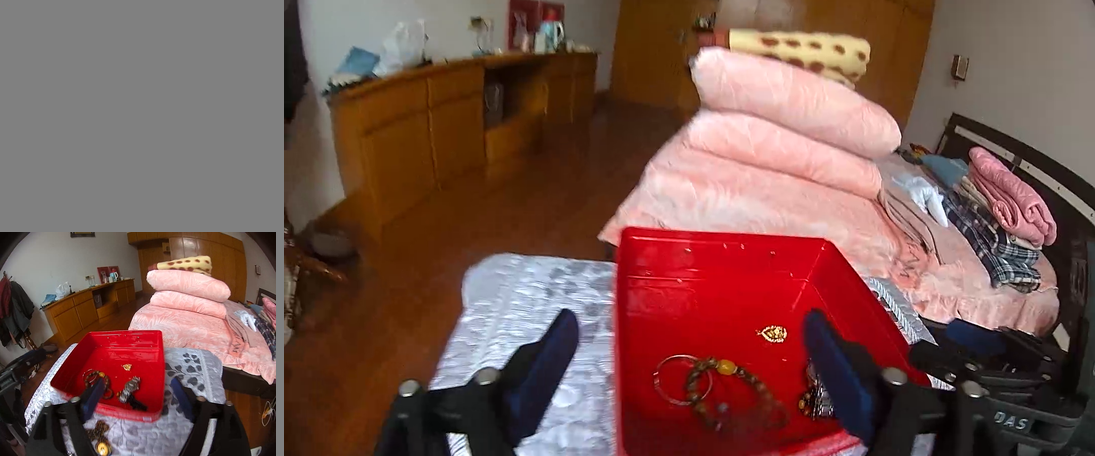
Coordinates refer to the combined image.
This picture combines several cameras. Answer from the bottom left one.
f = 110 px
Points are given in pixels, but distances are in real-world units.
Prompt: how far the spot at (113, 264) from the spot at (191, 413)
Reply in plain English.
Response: roughly 3.22 m

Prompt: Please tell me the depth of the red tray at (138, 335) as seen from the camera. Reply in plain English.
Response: The depth is 0.32 m.

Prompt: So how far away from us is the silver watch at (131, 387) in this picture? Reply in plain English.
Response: I'd estimate 0.22 m.

